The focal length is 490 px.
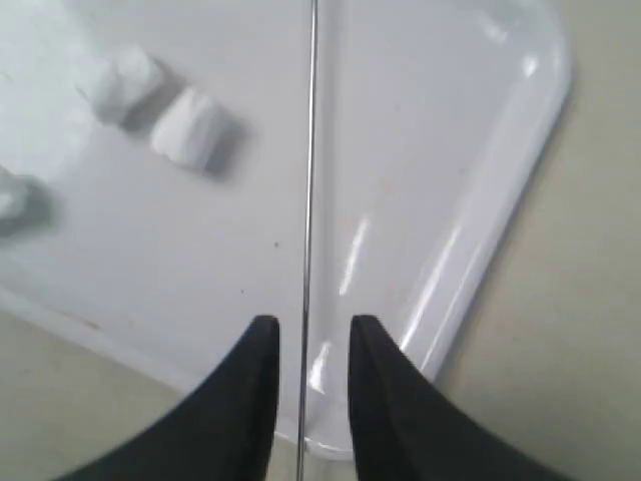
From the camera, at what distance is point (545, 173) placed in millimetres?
208

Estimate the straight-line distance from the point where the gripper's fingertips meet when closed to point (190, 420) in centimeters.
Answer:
5.1

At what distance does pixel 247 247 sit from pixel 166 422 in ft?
0.39

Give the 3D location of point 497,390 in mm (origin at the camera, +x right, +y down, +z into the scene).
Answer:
(74, 71, 206)

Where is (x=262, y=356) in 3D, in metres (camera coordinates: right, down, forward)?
(-0.011, 0.026, 0.094)

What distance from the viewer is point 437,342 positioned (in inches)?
7.70

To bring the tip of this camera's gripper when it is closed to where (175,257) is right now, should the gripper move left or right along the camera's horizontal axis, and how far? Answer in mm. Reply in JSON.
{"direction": "left", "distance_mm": 54}

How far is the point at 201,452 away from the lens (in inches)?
2.52

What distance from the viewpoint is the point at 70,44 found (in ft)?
0.59

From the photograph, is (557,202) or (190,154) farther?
(557,202)

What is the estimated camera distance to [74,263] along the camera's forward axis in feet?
0.60

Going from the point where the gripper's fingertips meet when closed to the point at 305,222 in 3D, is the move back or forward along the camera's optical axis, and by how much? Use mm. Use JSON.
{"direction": "forward", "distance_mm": 73}

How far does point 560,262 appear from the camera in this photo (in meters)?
0.21

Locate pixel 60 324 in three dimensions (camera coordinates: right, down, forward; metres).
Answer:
(-0.092, 0.037, 0.178)

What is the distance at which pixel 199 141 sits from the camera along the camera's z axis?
18.2 cm

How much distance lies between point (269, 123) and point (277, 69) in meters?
0.02

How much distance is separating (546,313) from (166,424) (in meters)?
0.18

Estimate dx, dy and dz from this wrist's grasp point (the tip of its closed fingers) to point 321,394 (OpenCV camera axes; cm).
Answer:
(0.1, 3.7, 7.4)

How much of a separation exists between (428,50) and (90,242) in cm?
14.9

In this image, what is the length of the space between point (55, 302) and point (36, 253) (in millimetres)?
19

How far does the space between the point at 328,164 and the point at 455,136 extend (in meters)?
0.05

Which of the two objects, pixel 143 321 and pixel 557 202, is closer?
pixel 143 321

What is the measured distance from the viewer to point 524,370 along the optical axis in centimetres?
20.7

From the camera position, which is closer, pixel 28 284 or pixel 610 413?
pixel 28 284

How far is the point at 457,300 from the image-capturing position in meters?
0.20
